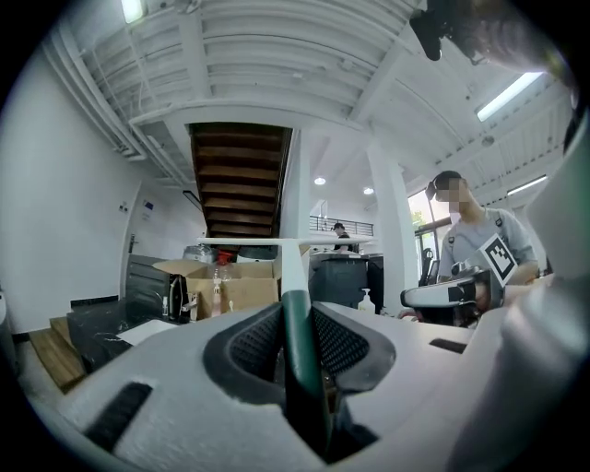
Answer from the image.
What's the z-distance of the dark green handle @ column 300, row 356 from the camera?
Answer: 6.9 centimetres
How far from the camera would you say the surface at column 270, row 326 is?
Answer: 8.4 centimetres
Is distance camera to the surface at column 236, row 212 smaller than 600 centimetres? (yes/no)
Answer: Yes
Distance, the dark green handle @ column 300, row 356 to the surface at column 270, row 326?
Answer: 2.8 centimetres
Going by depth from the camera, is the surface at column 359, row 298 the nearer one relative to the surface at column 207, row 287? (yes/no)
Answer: No
